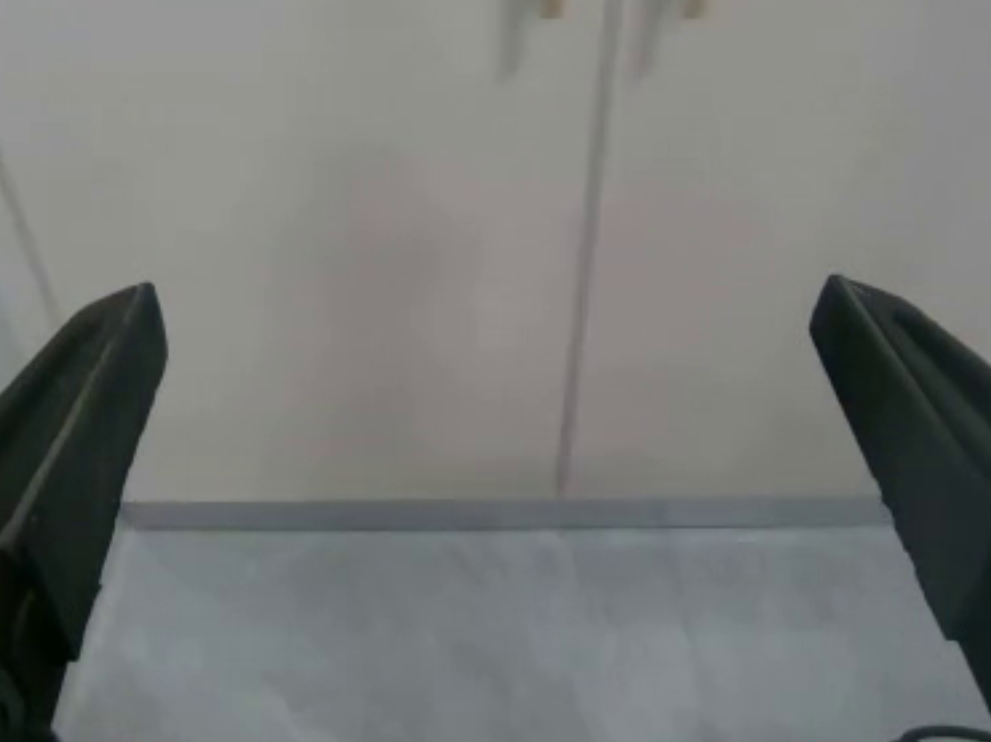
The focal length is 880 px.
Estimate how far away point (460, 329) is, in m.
0.671
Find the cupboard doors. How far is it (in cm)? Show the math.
Position in the image: (353, 177)
Edges: (14, 177), (586, 177)
Size in the image = 586 - 14 = 572 px
Actual size ≈ 38.0 cm
Distance = focal length · actual size / size in the image = 880 · 38.0 / 572 = 58.5 cm
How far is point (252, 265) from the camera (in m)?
0.628
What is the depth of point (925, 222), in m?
0.615
